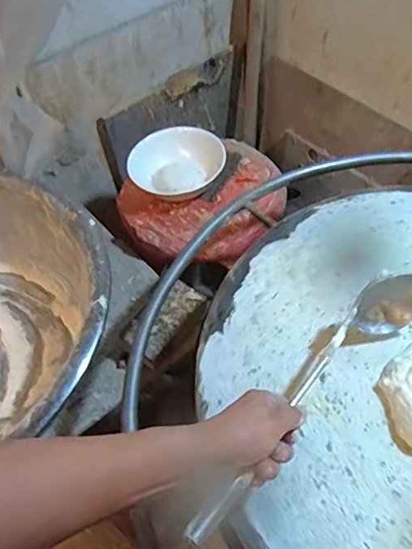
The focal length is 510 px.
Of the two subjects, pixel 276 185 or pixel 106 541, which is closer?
pixel 276 185

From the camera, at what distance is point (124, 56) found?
1127 millimetres

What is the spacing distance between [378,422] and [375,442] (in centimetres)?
2.3

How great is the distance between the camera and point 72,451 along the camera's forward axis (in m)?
0.365

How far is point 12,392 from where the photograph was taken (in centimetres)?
83.2

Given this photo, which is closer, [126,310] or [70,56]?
[126,310]

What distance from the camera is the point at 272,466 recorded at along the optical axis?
443 millimetres

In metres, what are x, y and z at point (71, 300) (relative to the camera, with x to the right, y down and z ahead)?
(-0.245, 0.048, 0.938)

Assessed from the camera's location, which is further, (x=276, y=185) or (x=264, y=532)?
(x=276, y=185)

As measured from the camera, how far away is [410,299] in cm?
59.2

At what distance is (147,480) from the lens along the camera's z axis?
0.381m

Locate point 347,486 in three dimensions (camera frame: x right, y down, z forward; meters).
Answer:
(0.144, 0.215, 0.511)

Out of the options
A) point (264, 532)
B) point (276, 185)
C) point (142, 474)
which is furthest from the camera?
point (276, 185)

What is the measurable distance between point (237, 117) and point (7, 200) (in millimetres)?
696

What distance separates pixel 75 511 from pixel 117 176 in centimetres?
97.8

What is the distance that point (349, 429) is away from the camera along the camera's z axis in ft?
1.789

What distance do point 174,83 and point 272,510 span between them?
98.0cm

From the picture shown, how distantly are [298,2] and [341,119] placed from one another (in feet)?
0.893

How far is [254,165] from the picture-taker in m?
1.038

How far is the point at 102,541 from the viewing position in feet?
4.182

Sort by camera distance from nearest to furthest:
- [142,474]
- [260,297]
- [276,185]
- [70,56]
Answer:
[142,474], [260,297], [276,185], [70,56]

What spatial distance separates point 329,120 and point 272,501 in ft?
3.181

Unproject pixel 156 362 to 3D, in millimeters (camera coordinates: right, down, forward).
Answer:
(-80, 144, 832)
